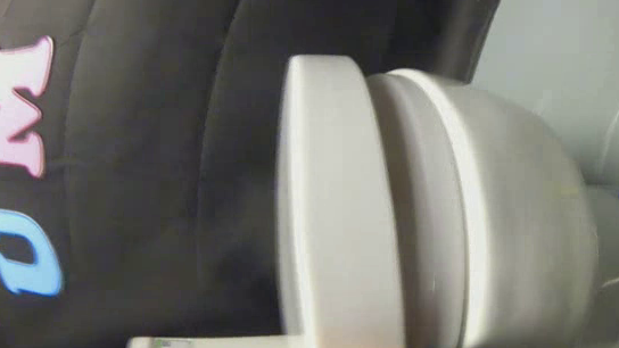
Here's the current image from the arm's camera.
Question: What's the z-distance of pixel 156,93 from the camera in inches?
Answer: approximately 29.3 in

Question: how far away is pixel 156,93 from pixel 205,275
Answer in inches.
Answer: approximately 19.9 in

Question: How far back from the lens is pixel 526,80 in inches?
Answer: approximately 21.7 in

